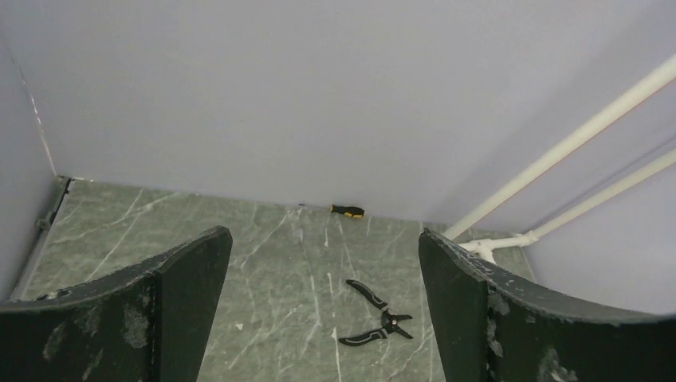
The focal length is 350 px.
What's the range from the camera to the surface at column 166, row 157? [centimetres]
64.9
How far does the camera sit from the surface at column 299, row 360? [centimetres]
60.8
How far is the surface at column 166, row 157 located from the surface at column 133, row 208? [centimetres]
12.1
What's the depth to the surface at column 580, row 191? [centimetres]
86.9
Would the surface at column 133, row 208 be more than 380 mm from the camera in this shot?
yes
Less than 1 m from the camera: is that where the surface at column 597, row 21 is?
yes
